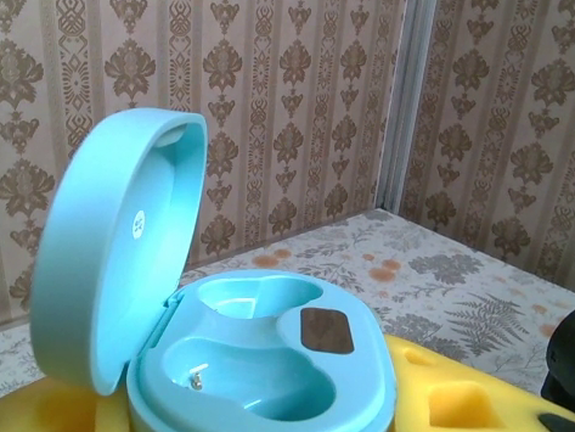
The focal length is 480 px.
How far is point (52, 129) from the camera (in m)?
0.566
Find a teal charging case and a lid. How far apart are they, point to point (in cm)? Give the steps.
Teal charging case: pixel (257, 372), depth ≈ 7.1 cm
Lid: pixel (95, 287), depth ≈ 5.4 cm
Gap across the image ≈ 2.5 cm
Depth gap = 7.1 − 5.4 = 1.7 cm
Total distance = √(gap across the image² + depth gap²) = √(2.5² + 1.7²) = 3.0 cm
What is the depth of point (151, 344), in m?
0.074
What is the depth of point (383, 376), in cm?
6.8
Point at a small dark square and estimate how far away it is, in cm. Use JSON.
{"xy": [325, 325], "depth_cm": 7.9}
